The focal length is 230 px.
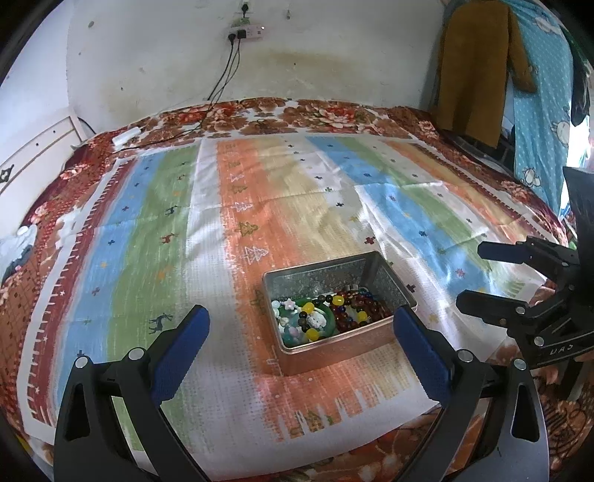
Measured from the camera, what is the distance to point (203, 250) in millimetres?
329

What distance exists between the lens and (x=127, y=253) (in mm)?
307

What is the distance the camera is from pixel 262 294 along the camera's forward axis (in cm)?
28.6

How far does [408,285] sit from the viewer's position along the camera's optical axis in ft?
0.97

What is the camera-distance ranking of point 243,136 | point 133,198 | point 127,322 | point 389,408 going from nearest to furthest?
point 389,408 → point 127,322 → point 133,198 → point 243,136

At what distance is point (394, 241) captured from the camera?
37.9 centimetres

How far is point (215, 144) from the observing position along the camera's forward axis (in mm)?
666

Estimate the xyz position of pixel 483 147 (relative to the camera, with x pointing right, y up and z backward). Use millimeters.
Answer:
(1022, 544, -881)

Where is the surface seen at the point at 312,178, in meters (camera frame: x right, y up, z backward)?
(0.026, 0.157, -0.523)

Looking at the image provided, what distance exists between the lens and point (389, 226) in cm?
41.6

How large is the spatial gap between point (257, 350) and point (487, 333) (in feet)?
1.04

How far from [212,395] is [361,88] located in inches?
54.30

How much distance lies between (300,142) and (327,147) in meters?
0.10

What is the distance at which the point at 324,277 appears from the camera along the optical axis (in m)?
0.26

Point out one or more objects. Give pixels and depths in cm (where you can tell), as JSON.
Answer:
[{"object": "rectangular metal tin", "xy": [336, 315], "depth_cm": 26.0}, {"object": "striped cloth", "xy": [259, 207], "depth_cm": 42.9}, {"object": "floral bedsheet", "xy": [316, 115], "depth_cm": 92.6}, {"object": "brown garment", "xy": [479, 66]}, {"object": "green bangle", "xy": [310, 320]}, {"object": "power strip", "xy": [252, 32]}]

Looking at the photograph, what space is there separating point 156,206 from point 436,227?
0.60 m

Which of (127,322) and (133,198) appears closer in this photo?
(127,322)

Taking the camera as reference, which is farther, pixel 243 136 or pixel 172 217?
pixel 243 136
